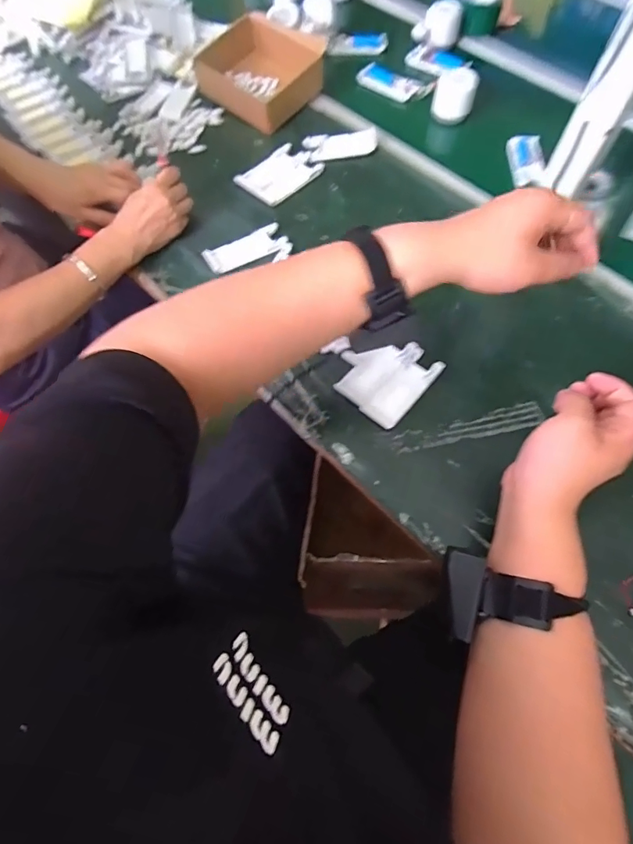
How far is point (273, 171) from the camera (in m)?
0.657
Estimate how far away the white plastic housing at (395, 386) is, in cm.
51.4
